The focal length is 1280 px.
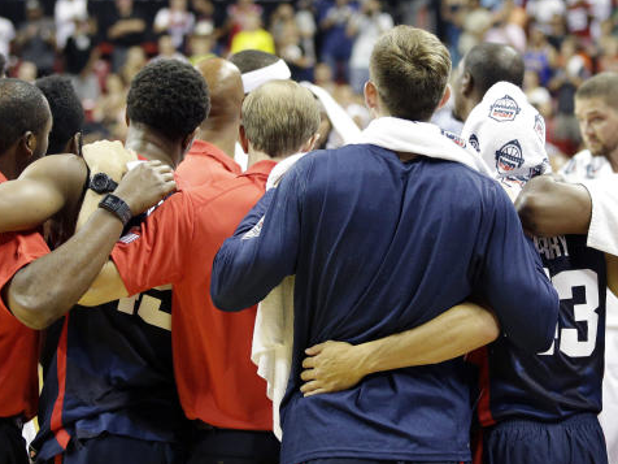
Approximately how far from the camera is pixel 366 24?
59.0 feet

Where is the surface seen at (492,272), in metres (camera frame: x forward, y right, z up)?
(3.50, 0.50, -0.11)

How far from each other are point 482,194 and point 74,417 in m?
1.38

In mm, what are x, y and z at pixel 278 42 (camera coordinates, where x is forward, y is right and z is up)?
(17773, -424, 2635)

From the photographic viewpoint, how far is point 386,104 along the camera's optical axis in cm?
365

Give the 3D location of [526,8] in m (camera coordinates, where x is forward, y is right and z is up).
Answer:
(18.29, 3.14, 3.23)

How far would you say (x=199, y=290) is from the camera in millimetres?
3883

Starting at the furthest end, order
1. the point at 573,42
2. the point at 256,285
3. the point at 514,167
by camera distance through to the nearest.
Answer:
the point at 573,42 > the point at 514,167 > the point at 256,285

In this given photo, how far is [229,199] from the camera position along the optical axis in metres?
3.91

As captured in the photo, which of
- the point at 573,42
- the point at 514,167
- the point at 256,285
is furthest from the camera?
the point at 573,42

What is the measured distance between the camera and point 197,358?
3941 mm

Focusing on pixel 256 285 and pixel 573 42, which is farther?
pixel 573 42

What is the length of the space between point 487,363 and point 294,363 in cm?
62

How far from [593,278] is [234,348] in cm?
115

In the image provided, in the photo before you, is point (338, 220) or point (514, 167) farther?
point (514, 167)

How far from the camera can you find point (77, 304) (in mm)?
3915

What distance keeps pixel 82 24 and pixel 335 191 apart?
51.4 feet

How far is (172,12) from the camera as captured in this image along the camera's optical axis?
18.5m

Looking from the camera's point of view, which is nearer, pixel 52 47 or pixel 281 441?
pixel 281 441

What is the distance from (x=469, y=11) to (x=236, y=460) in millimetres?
14745

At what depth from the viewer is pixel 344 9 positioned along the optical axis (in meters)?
18.3

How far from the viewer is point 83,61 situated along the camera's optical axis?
59.8 feet

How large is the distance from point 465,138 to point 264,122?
86 cm
